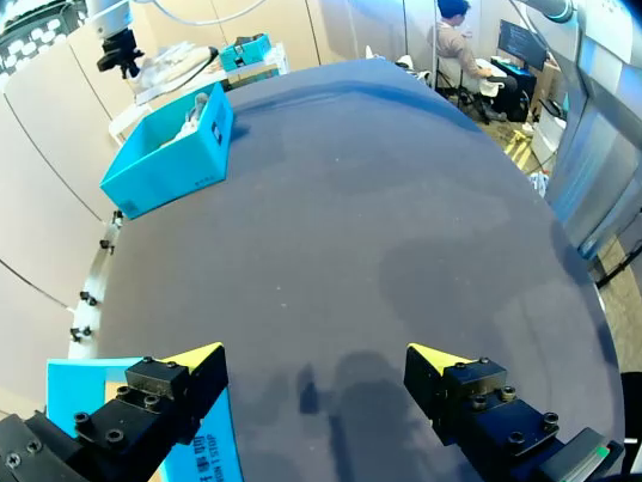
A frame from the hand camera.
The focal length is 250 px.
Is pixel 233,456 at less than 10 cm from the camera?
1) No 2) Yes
1) No
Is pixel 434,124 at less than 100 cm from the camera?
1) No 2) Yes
2) Yes
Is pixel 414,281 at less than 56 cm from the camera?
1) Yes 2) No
1) Yes
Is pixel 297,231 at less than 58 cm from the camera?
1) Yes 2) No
1) Yes
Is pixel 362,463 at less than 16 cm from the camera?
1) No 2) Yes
1) No
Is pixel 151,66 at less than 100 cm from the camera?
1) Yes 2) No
1) Yes
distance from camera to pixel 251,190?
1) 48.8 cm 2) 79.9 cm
1) 48.8 cm
